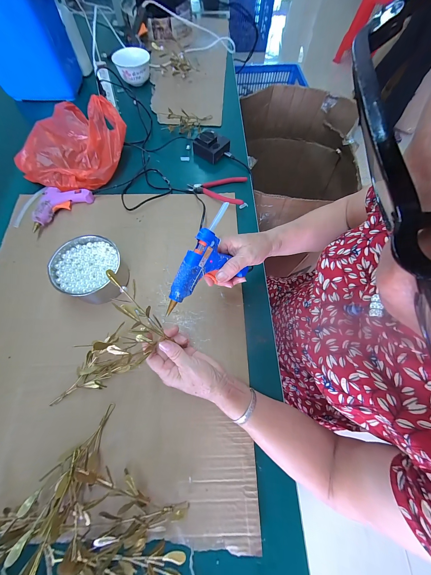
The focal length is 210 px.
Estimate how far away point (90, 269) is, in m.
0.375
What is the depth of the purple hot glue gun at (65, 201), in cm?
47.7
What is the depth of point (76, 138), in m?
0.467
